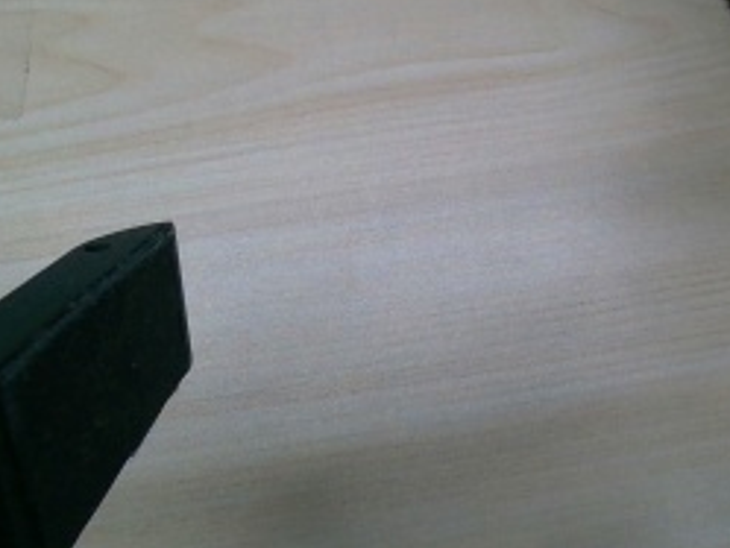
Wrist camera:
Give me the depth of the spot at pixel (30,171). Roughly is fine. About 15 centimeters.
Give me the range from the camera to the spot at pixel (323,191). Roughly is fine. 15 centimeters.
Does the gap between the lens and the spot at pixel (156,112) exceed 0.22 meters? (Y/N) N.
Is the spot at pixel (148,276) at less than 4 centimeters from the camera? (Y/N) N.
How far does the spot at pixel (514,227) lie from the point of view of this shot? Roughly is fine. Somewhere near 14 centimeters.
